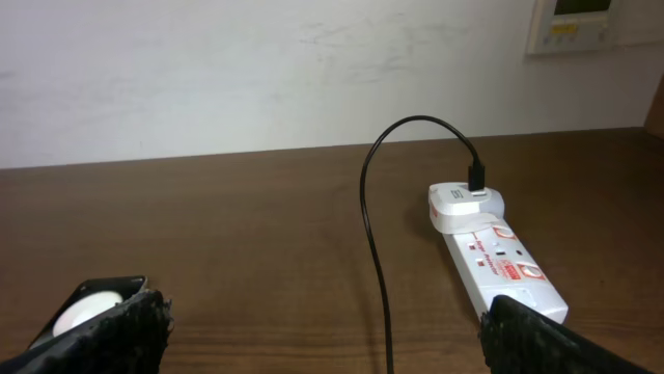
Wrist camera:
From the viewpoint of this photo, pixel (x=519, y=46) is 54.1 cm away.
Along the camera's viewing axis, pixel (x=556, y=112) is 59.7 cm out.
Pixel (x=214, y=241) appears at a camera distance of 40.5 cm.
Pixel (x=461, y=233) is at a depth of 34.2 cm.
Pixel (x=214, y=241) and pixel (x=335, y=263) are 15.3 cm apart.
